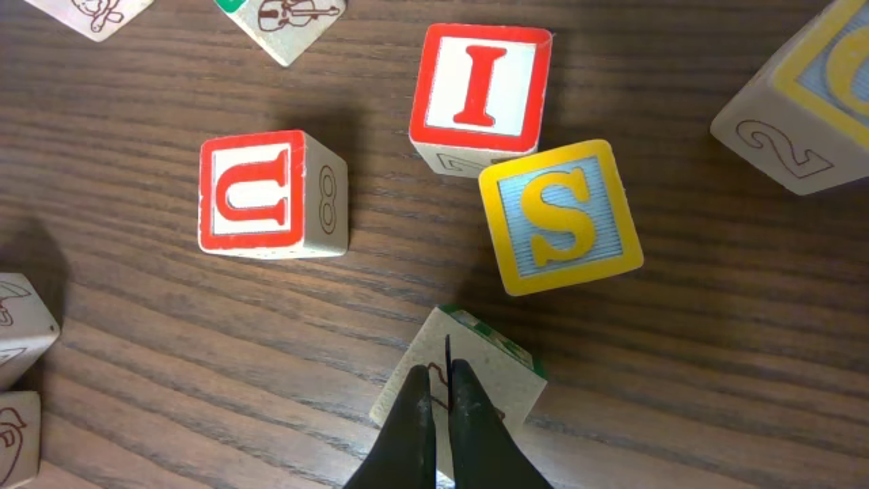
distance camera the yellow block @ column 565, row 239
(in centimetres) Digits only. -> 9.6
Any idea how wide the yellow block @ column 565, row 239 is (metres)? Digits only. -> 0.030
